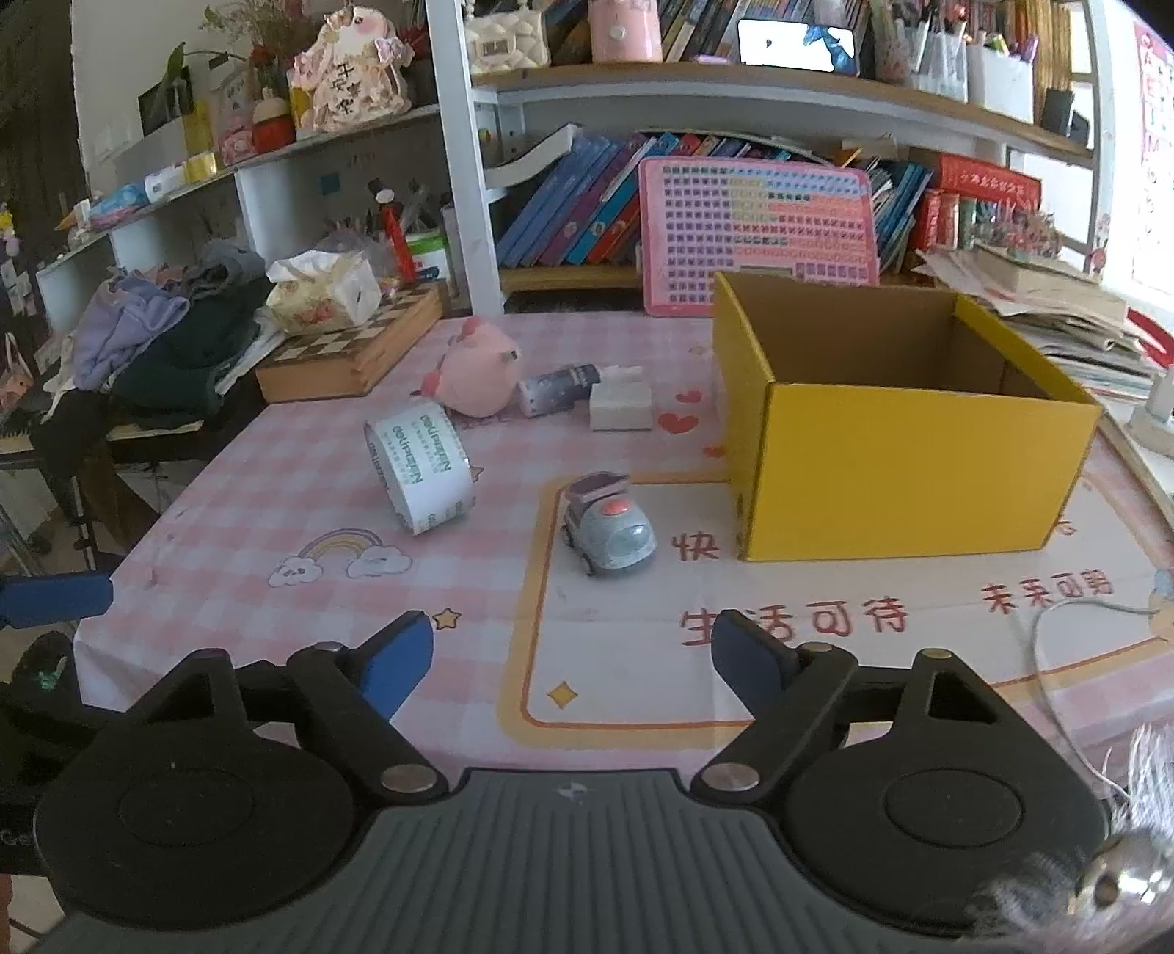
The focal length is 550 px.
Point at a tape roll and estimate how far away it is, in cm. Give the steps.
Location: (417, 455)
Endpoints: (398, 413), (447, 520)
Span in pixels = √((447 - 398)² + (520 - 413)²) = 118 px
Actual span ≈ 7.4 cm
Distance from the camera = focal length · actual span / span in pixels = 550 · 7.4 / 118 = 34.5 cm
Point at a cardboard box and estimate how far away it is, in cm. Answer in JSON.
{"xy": [894, 422], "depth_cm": 24.4}
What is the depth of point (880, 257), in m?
0.66
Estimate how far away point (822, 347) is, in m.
0.43
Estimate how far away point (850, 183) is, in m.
0.57
